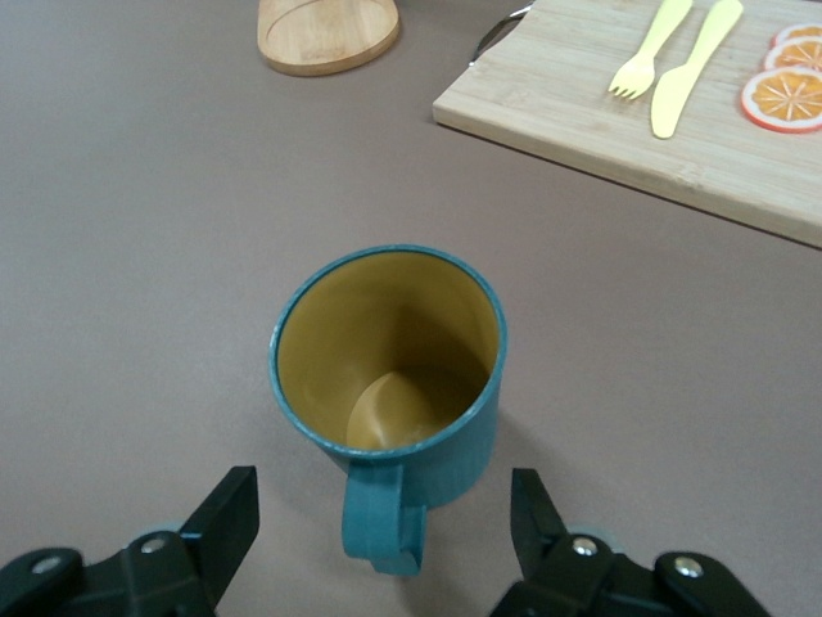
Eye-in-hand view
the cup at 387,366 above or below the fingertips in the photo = above
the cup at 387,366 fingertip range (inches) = 4.2
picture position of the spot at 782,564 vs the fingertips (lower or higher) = lower
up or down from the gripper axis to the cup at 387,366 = up
